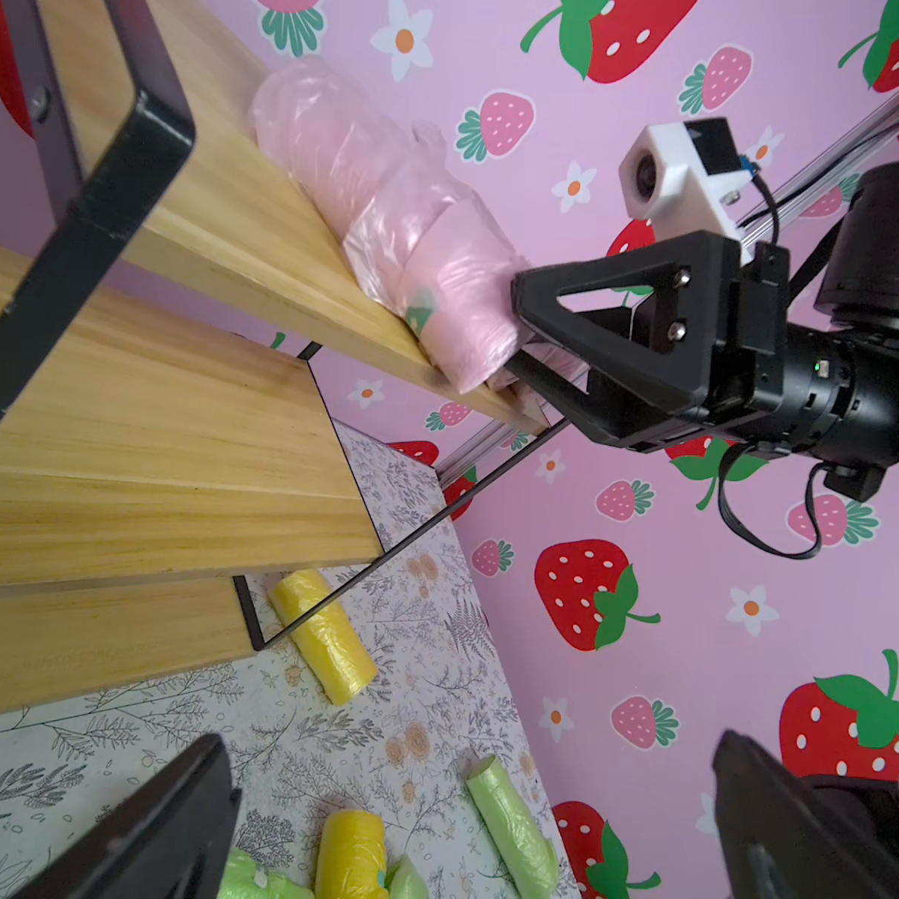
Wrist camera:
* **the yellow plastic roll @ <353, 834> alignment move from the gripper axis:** left 11 cm / down 35 cm
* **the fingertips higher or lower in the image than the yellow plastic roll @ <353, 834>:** higher
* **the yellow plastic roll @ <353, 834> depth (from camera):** 41 cm
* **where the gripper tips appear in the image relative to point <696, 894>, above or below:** above
